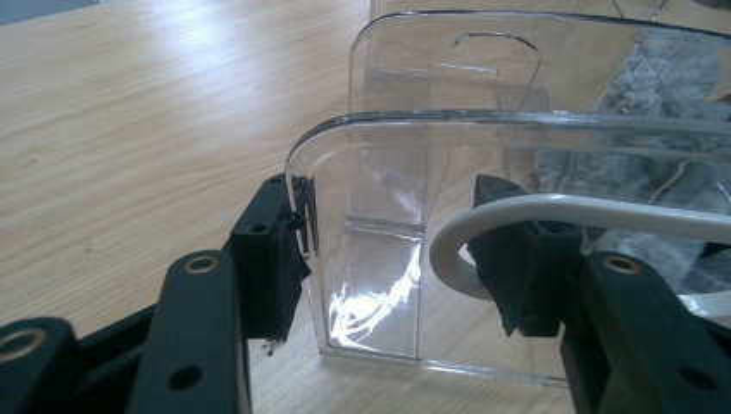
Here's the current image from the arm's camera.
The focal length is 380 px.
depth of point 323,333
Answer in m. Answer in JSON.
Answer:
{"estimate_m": 0.172}
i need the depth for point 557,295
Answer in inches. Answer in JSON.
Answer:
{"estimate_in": 3.2}
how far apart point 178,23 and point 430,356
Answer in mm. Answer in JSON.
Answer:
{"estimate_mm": 364}
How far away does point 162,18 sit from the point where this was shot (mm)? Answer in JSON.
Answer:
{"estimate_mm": 355}
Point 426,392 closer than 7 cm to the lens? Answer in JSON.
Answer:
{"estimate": false}
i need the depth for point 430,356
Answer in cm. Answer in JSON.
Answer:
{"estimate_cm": 17.8}
